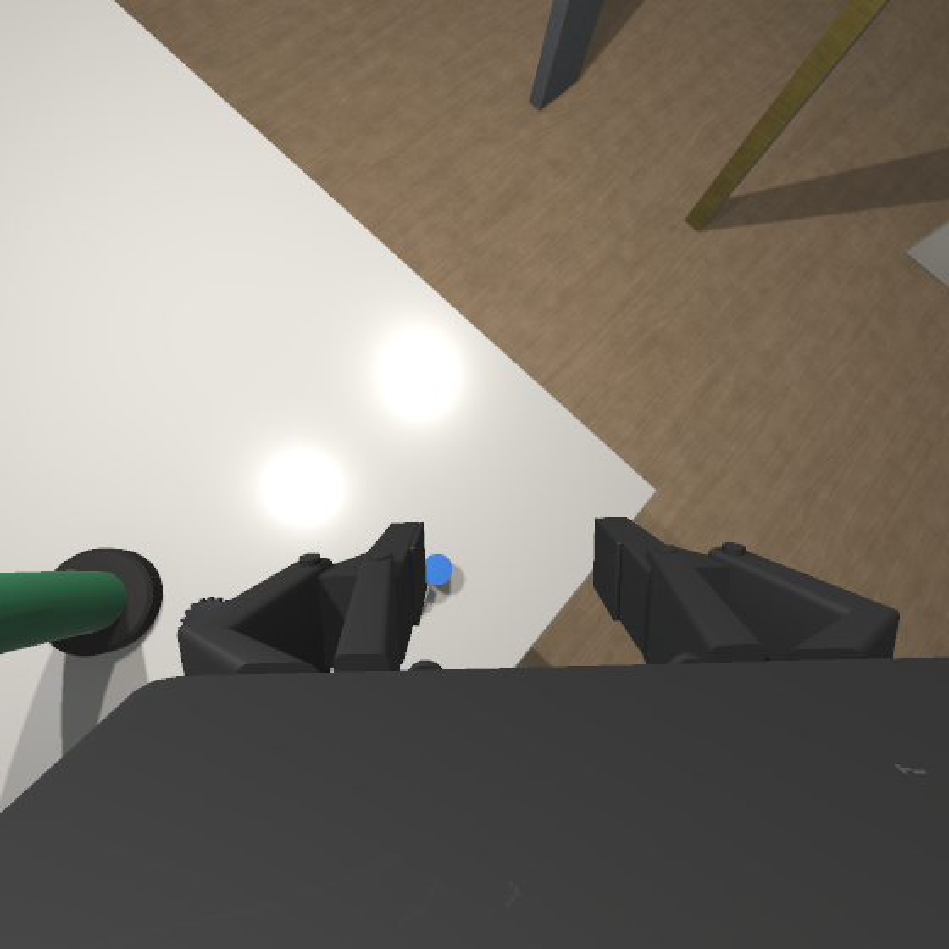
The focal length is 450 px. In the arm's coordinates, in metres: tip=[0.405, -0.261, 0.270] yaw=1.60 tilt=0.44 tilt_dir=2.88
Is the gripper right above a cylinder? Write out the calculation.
Cylinder: pixel (438, 568)
Going straight down, the gripper lands at: (445, 570)
Gap right in the picture ≈ -0.007 m
Gap up in the picture ≈ 0.001 m
Picture right, in the arm's axes = (cos(yaw), sin(yaw)) = (cos(1.60), sin(1.60)) = (-0.029, 1.000)
Picture up, in the arm's axes = (-sin(yaw), cos(yaw)) = (-1.000, -0.029)
Move = gap right * picture right + gap up * picture up = -0.007 * (-0.029, 1.000) + 0.001 * (-1.000, -0.029) = (-0.001, -0.007) m
Target = tip + move = (0.405, -0.261) + (-0.001, -0.007) = (0.404, -0.268) m
Length of the move = sqrt((-0.001)^2 + (-0.007)^2) = 0.007 m
Lined up (within 0.02 m)? 0.007 < 0.02, so yes
